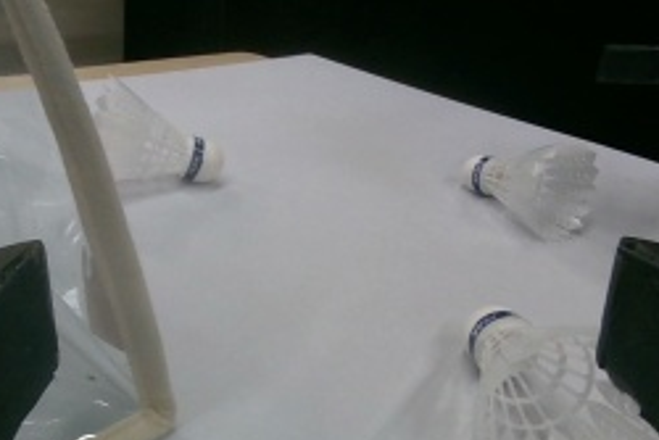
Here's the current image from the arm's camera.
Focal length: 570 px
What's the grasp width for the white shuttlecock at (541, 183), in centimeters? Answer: 4.7 cm.
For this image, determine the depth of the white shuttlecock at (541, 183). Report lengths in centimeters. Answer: 33.7 cm.
